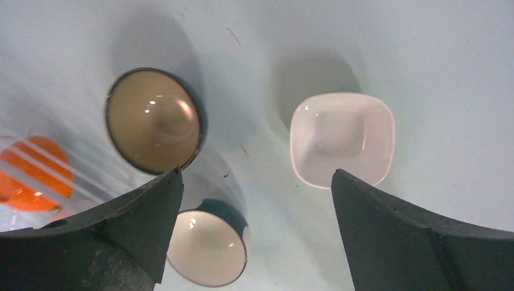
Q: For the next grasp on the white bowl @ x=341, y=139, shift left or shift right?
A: Right.
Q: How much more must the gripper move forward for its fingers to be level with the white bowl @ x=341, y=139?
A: 12.2 cm.
